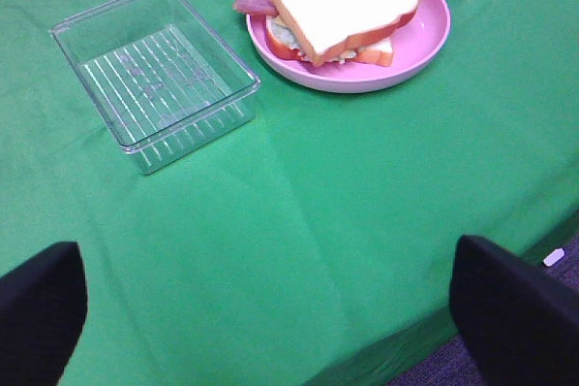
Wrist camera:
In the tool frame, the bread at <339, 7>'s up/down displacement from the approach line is 1.3 inches up.
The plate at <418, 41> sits 19.9 inches from the camera.
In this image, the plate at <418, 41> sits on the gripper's right.
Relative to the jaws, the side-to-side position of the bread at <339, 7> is 3.0 inches to the right.
